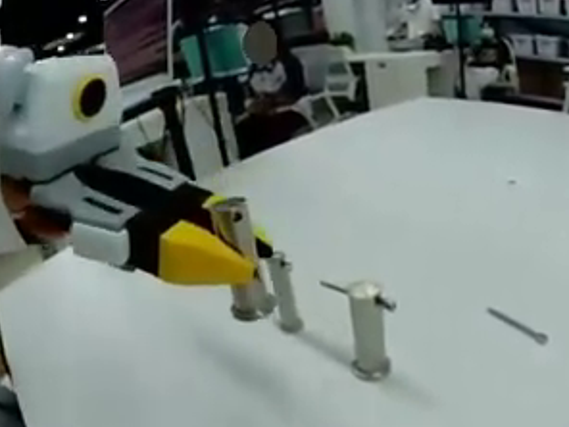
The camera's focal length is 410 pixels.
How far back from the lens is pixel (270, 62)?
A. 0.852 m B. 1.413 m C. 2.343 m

C

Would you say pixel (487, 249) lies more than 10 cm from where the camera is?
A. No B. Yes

B

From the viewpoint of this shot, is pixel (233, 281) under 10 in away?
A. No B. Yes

B

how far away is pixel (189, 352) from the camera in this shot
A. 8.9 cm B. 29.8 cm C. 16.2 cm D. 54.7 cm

B

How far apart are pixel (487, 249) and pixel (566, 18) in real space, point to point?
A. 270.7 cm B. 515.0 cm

B

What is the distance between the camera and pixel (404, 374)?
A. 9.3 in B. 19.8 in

A

